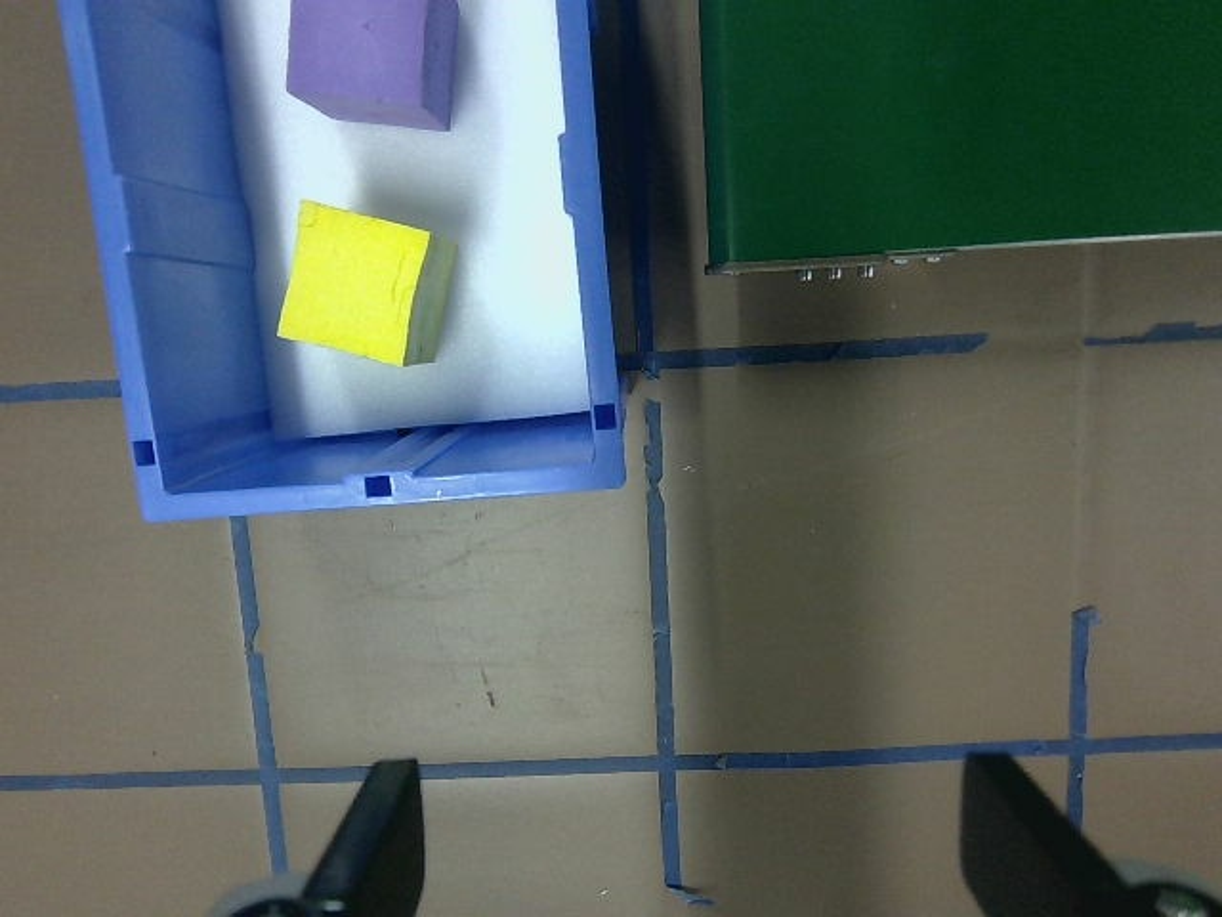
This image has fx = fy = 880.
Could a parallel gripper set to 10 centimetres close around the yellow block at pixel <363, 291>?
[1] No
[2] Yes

2

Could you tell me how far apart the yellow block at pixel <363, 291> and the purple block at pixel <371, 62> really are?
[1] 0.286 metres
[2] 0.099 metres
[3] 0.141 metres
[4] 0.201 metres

2

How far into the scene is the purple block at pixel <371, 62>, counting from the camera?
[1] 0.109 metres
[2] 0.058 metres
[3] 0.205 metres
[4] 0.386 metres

4

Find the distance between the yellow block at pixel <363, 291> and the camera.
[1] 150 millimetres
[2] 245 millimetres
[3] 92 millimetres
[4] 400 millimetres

4

